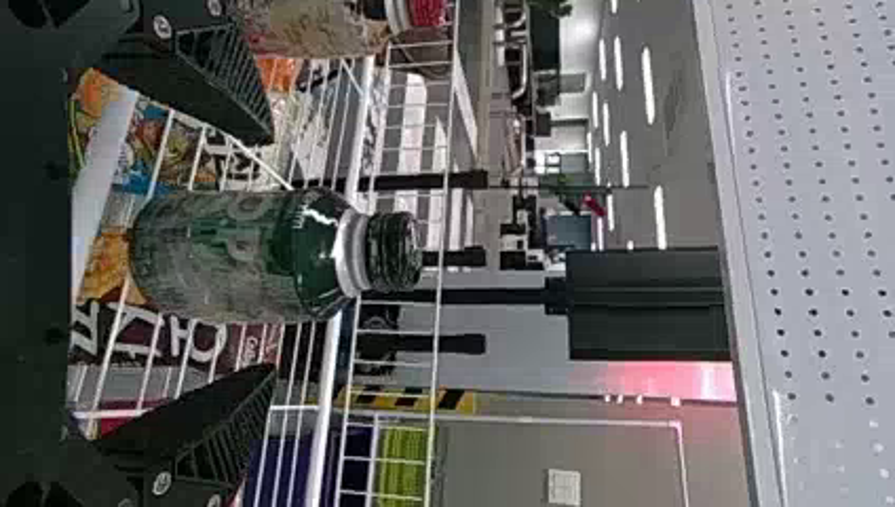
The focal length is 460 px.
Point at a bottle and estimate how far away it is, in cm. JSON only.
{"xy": [248, 256], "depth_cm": 19.7}
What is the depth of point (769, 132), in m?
0.405
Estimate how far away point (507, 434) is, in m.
1.934
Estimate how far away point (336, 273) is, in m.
0.203
